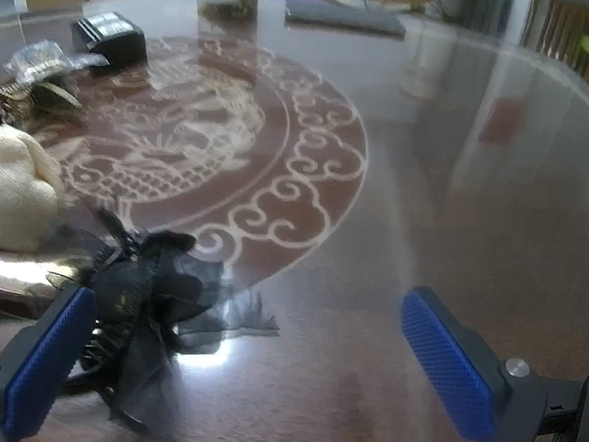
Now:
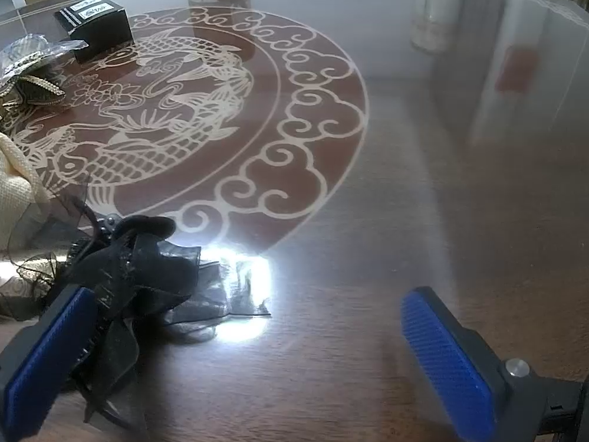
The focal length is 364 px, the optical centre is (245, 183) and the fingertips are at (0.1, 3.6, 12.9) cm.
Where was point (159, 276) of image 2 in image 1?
[184, 287]
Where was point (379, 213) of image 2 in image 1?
[376, 248]
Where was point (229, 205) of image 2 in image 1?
[241, 230]
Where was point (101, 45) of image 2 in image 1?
[117, 63]
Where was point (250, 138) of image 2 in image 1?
[261, 172]
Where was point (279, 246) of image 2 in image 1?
[287, 271]
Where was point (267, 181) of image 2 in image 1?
[276, 212]
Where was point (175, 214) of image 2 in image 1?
[193, 234]
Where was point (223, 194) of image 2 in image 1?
[236, 220]
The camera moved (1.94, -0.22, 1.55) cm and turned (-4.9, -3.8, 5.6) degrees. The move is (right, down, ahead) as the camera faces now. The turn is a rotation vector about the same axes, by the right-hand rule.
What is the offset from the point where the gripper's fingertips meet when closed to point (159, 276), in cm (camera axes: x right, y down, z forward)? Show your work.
Same point in image 1: (184, 287)
Lens distortion: small
With the camera's turn undone = (184, 287) rotated by (4.9, 3.8, -5.6) degrees = (218, 258)
Disparity in x = 218 - 159 = 59 px
Pixels from centre = 218 - 245 = -27 px
Depth = (focal length × move right - pixels from centre × move ahead) / disparity = (364 × 1.94 - (-27) × 1.55) / 59 = (706.16 - (-41.85)) / 59 = 748.01 / 59 = 12.7 cm
Right of the camera ≈ -3.1 cm
Down from the camera ≈ 3.4 cm
Offset = (right, down, depth) - fingertips = (-3.1, 3.4, 12.7) - (0.1, 3.6, 12.9) = (-3.2, -0.2, -0.2) cm
Is that point where the fingertips would close? maybe
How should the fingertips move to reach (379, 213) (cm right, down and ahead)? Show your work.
Same point in image 1: (376, 248)
Lens distortion: too large to triangulate
Estimated depth ≈ 15.5 cm
Right of the camera ≈ 6.0 cm
Down from the camera ≈ 1.4 cm
Offset = (right, down, depth) - fingertips = (6.0, 1.4, 15.5) - (0.1, 3.6, 12.9) = (5.9, -2.2, 2.6) cm
Is that point where the fingertips would close? no
